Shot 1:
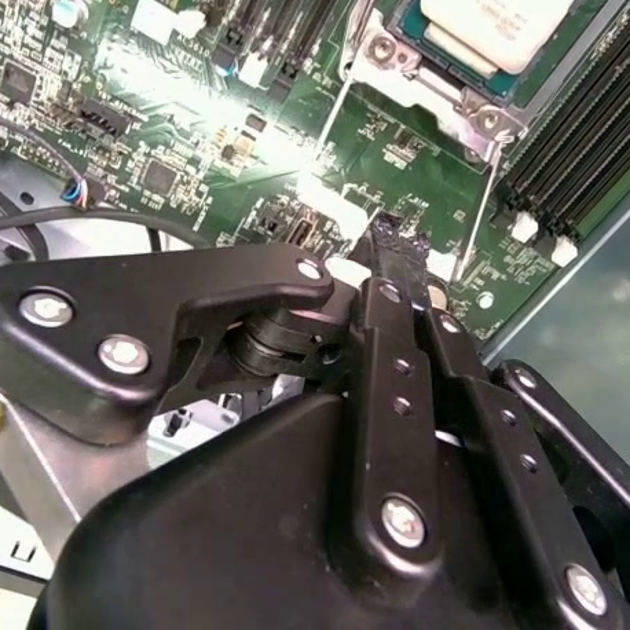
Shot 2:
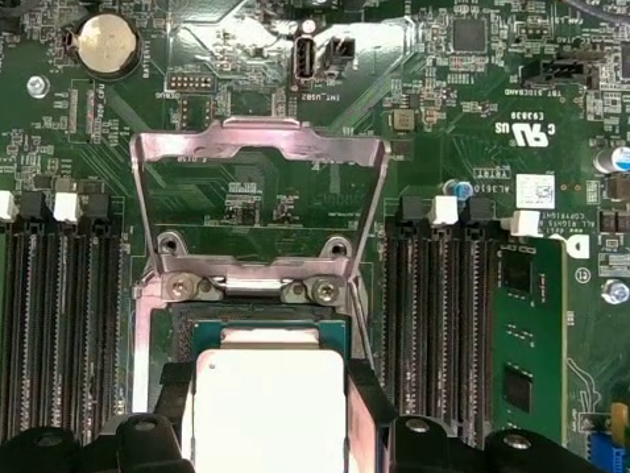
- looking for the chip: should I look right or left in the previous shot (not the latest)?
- left
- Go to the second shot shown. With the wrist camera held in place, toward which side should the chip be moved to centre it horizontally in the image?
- left
